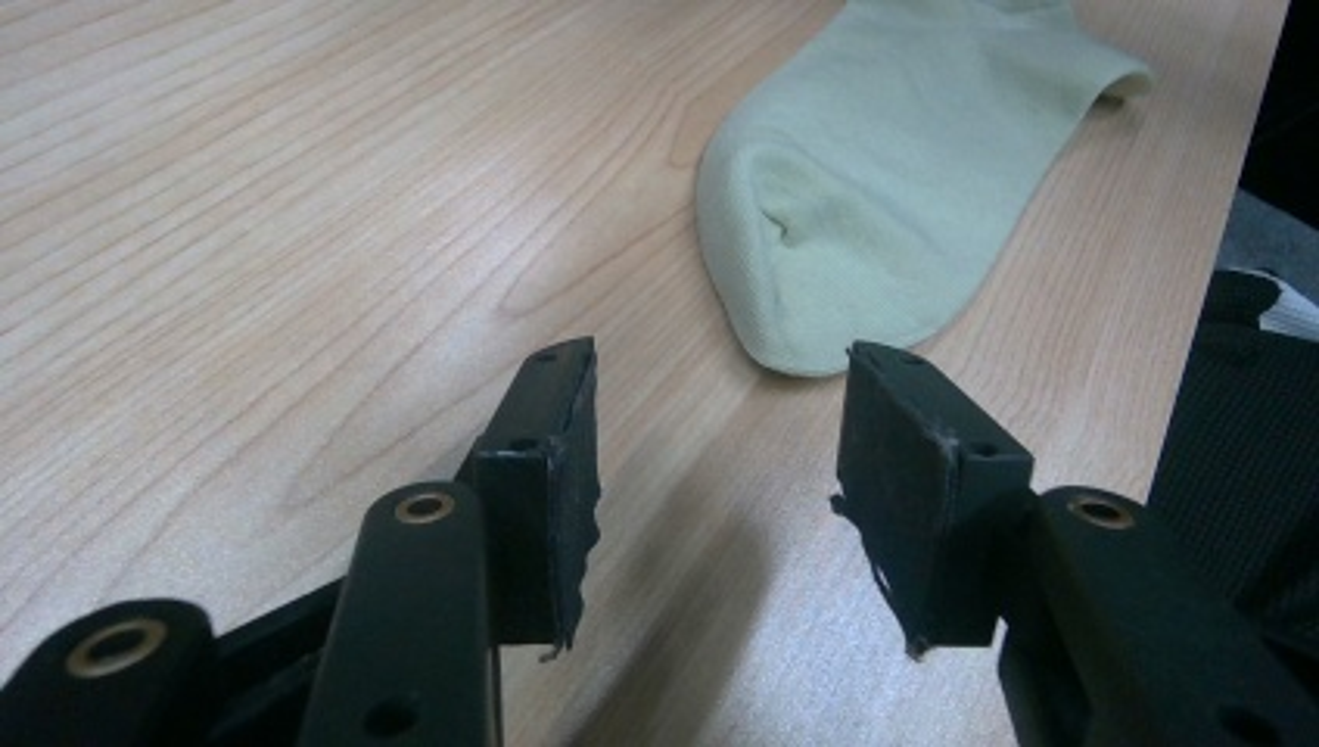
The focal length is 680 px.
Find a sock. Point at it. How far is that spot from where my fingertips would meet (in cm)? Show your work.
Where the fingertips would meet: at (717, 418), depth ~ 11.4 cm
Sock: at (875, 160), depth ~ 17.1 cm
Forward = object depth - fingertip depth = 17.1 - 11.4 = 5.7 cm
Right of the fingertips ~ 4.5 cm
Down from the fingertips ~ -6.2 cm
Straight-line distance = sqrt(forward**2 + right**2 + down**2) = sqrt(5.7**2 + 4.5**2 + (-6.2)**2) = 9.5 cm
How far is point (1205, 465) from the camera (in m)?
0.18
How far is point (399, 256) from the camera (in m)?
0.14
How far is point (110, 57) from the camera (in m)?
0.15
